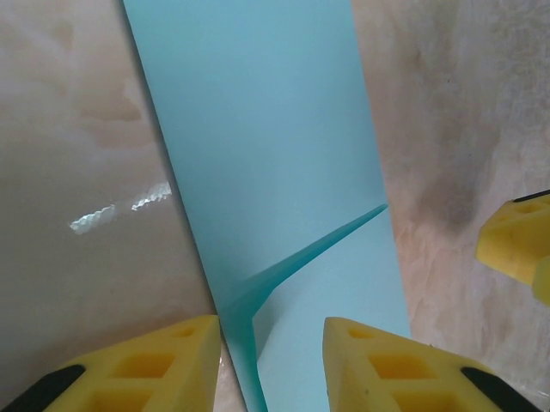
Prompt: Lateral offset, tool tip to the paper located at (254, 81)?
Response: 0.6 centimeters to the left, more or less.

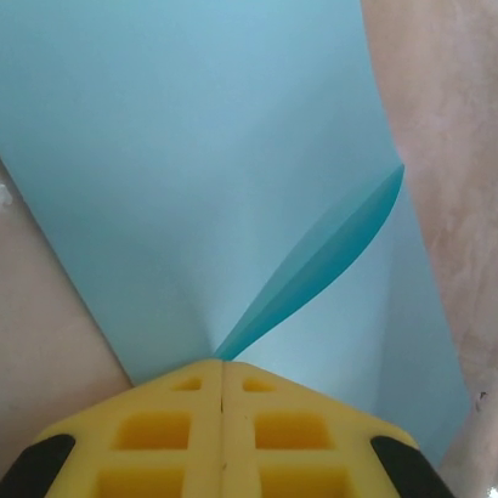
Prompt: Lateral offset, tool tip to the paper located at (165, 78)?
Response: 1.0 centimeters to the left, more or less.

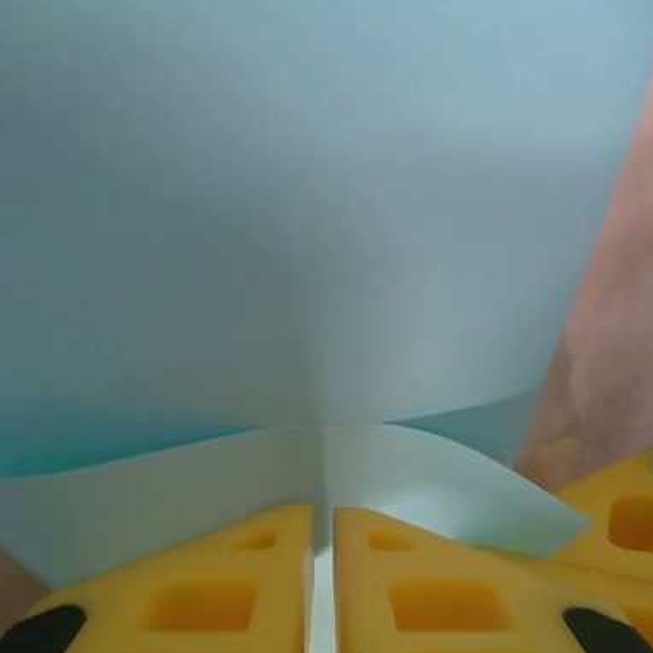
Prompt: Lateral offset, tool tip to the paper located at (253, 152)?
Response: 0.8 centimeters to the left, more or less.

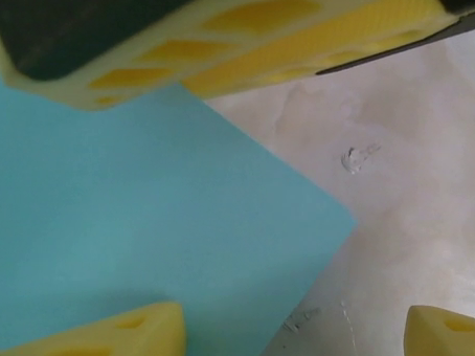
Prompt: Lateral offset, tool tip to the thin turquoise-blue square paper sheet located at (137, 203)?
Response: 4.7 centimeters to the left, more or less.

